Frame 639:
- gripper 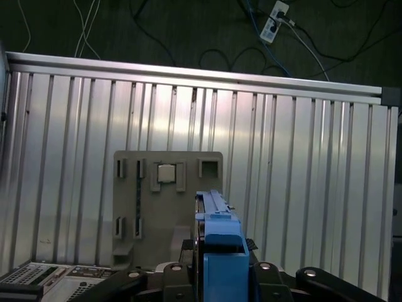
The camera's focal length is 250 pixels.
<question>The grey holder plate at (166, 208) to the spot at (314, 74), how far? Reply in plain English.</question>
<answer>My estimate is 124.8 centimeters.</answer>
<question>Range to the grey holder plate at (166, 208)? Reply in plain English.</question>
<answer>Its depth is about 46.9 centimeters.</answer>
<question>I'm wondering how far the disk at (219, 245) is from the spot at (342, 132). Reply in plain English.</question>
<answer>It comes to 47.7 centimeters.</answer>
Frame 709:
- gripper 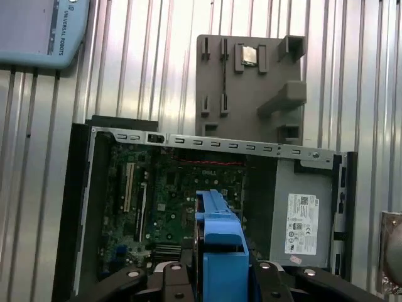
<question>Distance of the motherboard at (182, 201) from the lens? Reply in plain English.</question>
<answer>Close to 45.6 centimeters.</answer>
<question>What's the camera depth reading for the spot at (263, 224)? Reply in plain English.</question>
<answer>It's roughly 35.5 centimeters from the lens.</answer>
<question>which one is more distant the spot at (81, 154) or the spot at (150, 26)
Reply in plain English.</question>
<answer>The spot at (150, 26) is more distant.</answer>
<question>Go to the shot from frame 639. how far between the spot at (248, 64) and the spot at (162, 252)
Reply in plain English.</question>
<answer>I get 115.5 centimeters.</answer>
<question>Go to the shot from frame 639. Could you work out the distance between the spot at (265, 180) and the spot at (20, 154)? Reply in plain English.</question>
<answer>My estimate is 47.4 centimeters.</answer>
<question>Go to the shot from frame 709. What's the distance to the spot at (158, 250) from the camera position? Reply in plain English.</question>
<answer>It's about 44.0 centimeters away.</answer>
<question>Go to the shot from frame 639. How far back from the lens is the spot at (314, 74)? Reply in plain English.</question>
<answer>About 135.7 centimeters from the camera.</answer>
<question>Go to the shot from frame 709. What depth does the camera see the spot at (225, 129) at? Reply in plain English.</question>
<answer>That's 47.6 centimeters.</answer>
